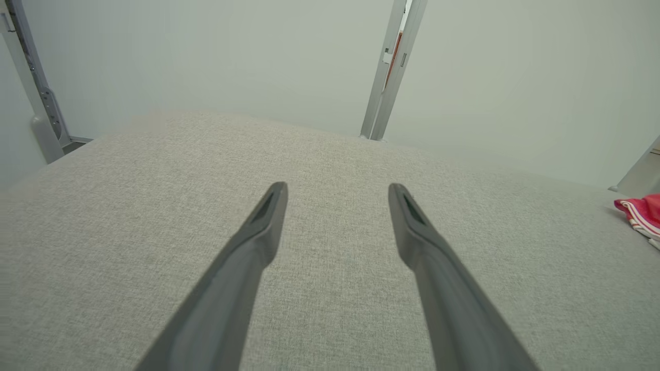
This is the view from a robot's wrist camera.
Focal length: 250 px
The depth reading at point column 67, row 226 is 21.1 cm.
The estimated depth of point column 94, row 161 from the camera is 29.6 cm.
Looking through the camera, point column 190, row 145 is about 34.9 cm away.
